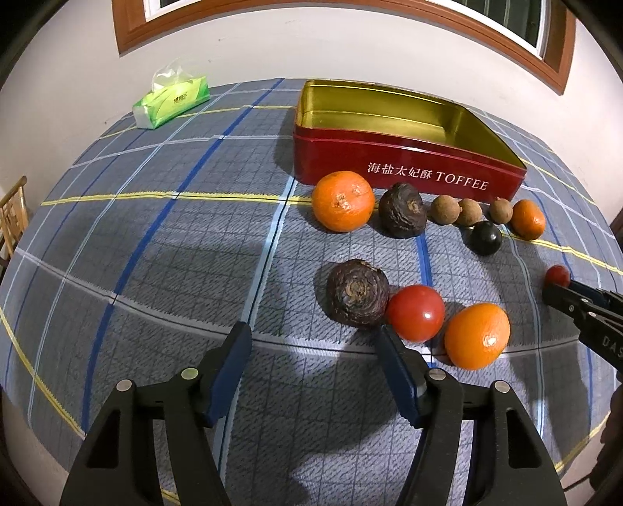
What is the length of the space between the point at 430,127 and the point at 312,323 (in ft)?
1.07

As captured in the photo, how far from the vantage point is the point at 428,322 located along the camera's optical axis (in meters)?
0.10

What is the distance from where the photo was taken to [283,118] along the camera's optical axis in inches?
10.87

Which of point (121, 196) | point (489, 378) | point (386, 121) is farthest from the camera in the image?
point (386, 121)

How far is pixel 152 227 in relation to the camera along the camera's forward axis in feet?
0.55

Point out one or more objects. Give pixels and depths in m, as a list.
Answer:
- dark fruit (358, 292): 0.115 m
- tissue pack (171, 101): 0.287 m
- tomato (416, 312): 0.105 m
- woven checked cloth (155, 241): 0.158 m
- orange (477, 335): 0.092 m
- toffee tin (389, 164): 0.168 m

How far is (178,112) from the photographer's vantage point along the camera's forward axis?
0.32 metres

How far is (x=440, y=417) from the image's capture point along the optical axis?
0.05m

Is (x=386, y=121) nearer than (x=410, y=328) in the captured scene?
No

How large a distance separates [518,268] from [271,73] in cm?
70.9

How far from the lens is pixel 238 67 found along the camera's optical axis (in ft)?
1.60

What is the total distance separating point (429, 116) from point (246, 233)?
0.31 m

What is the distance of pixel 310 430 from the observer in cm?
9.5

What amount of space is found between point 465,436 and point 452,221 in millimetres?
149

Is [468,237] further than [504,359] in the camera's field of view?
Yes

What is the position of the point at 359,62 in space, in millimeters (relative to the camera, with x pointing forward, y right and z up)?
(473, 125, 545)

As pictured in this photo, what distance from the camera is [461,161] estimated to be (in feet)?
0.51

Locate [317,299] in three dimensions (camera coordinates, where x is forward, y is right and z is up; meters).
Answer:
(0.135, 0.002, -0.020)
